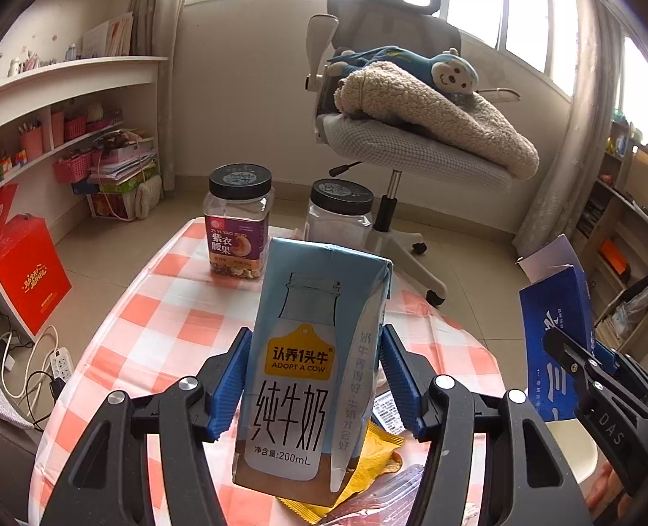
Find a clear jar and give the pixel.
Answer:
[340, 213]

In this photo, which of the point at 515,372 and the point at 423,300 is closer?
the point at 423,300

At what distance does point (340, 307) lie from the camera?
10.0 centimetres

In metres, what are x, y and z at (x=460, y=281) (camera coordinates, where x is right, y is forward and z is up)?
(0.567, 0.973, -0.076)

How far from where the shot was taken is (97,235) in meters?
0.851

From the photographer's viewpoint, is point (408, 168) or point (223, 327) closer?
point (223, 327)

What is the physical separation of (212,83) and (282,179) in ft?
2.029

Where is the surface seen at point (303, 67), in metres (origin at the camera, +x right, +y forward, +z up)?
(-0.085, 0.908, 0.863)

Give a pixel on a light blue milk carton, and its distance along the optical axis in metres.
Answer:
(309, 360), 0.092 metres

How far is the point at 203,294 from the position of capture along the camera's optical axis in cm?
37.6

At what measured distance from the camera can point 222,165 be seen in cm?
118.1

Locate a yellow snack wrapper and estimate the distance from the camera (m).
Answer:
[377, 457], 0.197 m

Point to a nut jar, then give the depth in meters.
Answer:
(238, 225), 0.355 meters

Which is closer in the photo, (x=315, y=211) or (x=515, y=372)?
(x=315, y=211)

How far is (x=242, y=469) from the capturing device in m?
0.076

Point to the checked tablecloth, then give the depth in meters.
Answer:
[161,309], 0.335 meters

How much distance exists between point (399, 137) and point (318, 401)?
0.455 m

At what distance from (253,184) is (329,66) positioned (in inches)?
23.35

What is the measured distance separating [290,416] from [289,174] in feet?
4.125

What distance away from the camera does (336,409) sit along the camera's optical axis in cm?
8.8

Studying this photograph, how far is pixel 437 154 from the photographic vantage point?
424 mm

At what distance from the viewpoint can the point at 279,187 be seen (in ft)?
4.146
